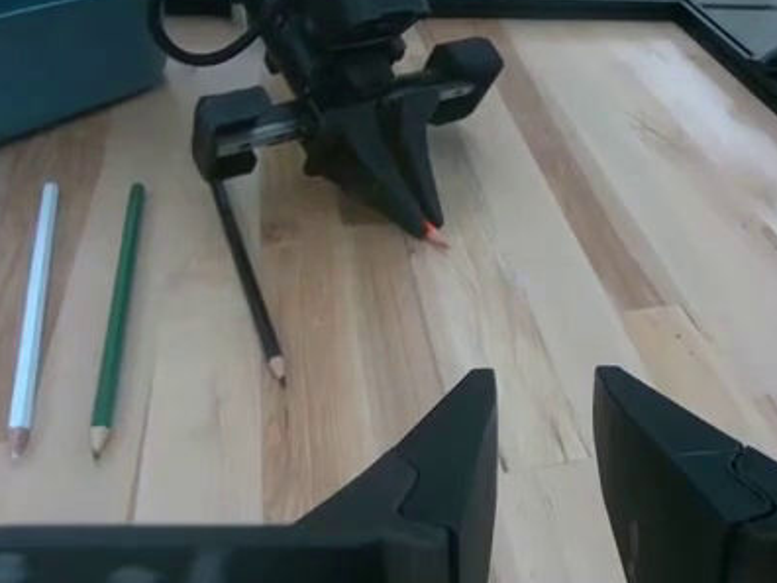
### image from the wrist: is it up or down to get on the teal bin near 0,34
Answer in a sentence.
From the wrist cam's viewpoint, getting the tool on the teal bin means going up.

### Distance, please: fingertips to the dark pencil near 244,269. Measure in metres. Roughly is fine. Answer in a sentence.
From the end effector fingertips to the dark pencil near 244,269 it is 0.25 m.

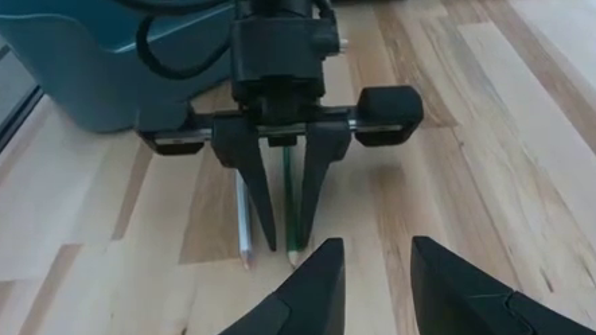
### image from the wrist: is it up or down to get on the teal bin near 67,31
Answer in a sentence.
From the wrist cam's viewpoint, getting the tool on the teal bin means going up.

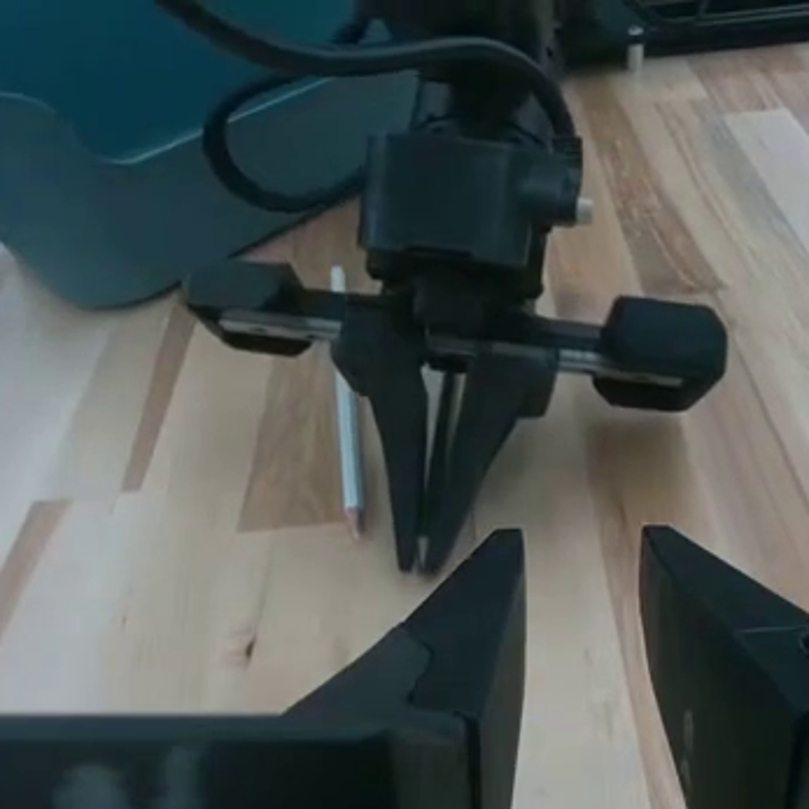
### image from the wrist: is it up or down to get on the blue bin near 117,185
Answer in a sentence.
From the wrist cam's viewpoint, getting the tool on the blue bin means going up.

